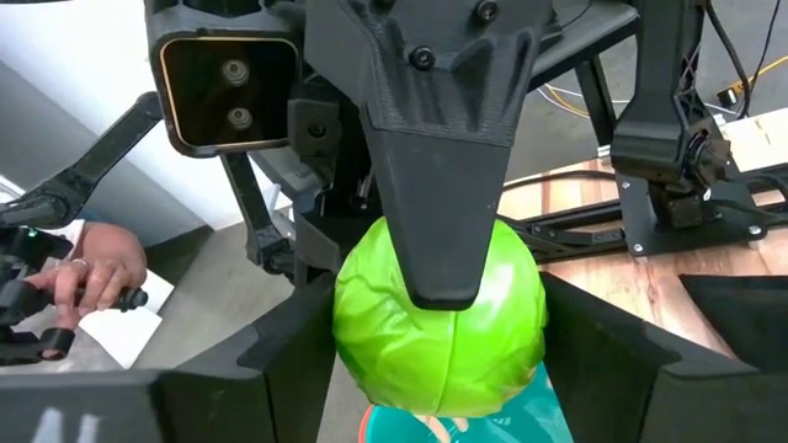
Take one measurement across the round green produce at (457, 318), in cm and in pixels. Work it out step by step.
Actual span ≈ 4.8 cm
Edges: (334, 316), (545, 320)
Span in pixels = √((545 - 334)² + (320 - 316)²) = 211 px
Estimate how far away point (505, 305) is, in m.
0.08
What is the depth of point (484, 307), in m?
0.08
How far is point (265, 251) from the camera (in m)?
0.69
